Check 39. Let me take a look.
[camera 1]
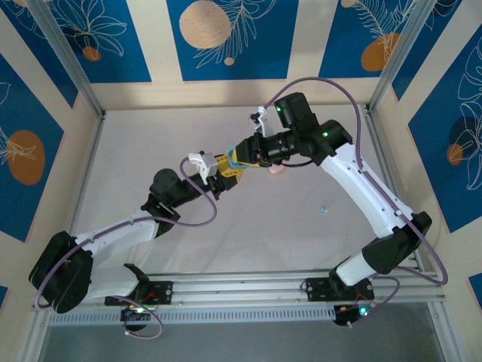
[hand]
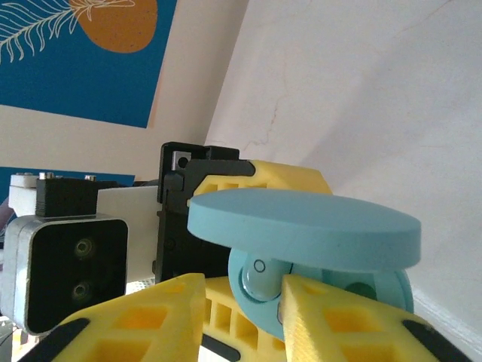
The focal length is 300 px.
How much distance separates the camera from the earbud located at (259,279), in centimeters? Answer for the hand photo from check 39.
~9.2 centimetres
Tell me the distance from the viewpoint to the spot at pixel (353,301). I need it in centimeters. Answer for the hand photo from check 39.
~7.1 centimetres
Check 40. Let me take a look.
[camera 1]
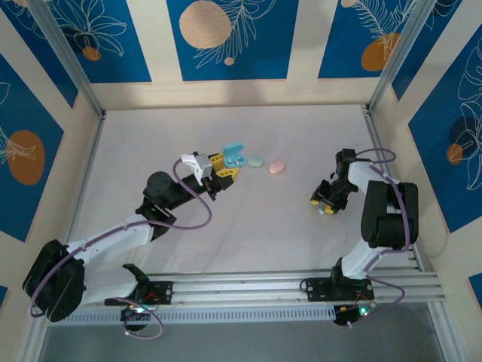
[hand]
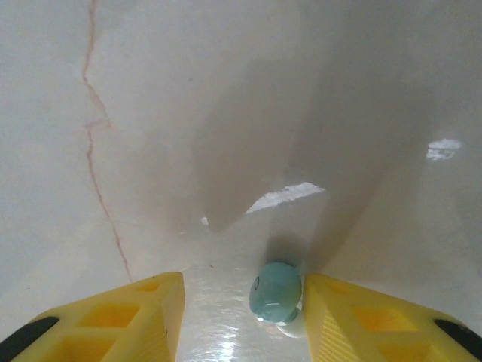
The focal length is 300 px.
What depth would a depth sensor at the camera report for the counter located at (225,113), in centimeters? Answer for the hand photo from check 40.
~7.3 centimetres
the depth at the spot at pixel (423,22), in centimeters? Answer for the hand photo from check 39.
~35.7 centimetres
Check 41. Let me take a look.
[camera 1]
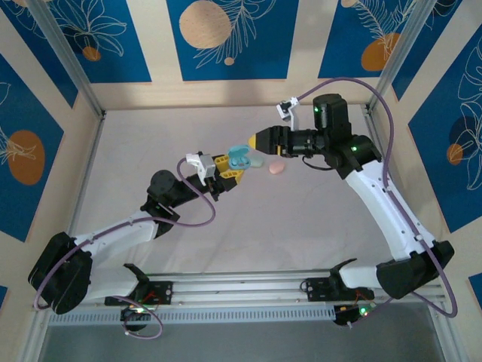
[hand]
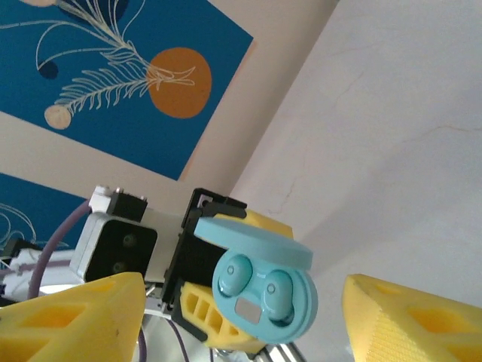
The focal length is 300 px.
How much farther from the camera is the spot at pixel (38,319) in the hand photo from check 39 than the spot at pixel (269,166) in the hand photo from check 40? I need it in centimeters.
3.6 centimetres
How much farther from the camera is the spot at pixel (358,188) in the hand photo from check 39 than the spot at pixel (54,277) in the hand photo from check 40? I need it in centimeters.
26.9 centimetres
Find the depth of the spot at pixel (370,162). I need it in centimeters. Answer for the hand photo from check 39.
~40.0 centimetres
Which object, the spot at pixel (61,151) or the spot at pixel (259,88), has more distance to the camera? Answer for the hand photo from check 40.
the spot at pixel (61,151)
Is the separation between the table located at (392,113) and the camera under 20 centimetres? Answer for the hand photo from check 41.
no
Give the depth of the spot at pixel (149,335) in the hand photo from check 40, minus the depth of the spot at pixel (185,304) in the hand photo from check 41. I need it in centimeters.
-13.1 centimetres
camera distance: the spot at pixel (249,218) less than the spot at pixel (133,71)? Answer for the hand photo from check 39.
yes
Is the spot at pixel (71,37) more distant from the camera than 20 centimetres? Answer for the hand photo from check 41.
yes
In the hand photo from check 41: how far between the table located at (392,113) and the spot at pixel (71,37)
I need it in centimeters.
~62.3 centimetres
